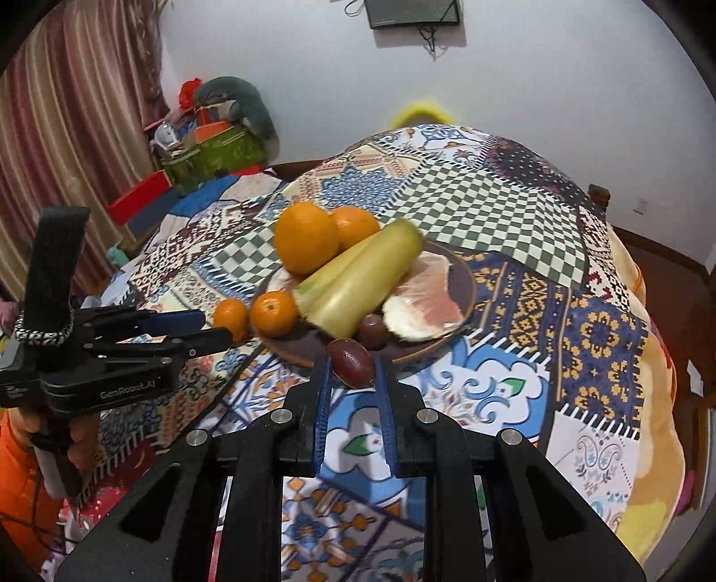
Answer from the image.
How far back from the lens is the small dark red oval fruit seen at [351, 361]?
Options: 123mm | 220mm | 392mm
123mm
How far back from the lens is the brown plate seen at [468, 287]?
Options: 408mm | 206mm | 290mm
206mm
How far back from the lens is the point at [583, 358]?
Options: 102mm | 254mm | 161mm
161mm
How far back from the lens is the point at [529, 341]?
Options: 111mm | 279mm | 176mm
176mm
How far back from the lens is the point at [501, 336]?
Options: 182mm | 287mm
182mm
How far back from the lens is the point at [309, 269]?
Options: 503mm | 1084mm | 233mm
233mm
